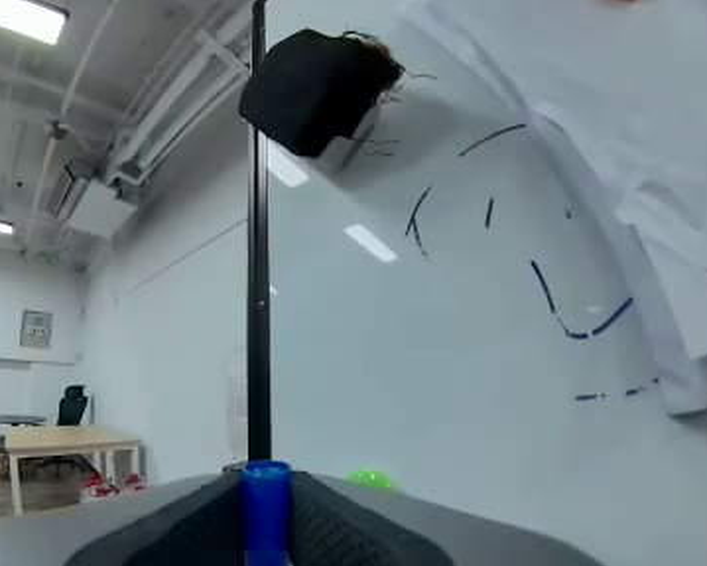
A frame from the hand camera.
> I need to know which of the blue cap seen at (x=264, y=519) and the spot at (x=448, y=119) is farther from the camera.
The spot at (x=448, y=119)
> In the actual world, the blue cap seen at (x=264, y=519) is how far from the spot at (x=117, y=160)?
267.4cm
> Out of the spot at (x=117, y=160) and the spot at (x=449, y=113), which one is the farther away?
The spot at (x=117, y=160)
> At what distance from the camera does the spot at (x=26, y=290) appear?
259.7cm
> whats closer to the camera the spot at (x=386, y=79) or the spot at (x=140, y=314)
The spot at (x=386, y=79)
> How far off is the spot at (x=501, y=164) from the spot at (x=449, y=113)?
4.5cm
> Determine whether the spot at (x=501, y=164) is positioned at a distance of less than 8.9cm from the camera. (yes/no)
No
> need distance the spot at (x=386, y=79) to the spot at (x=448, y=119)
4.2cm
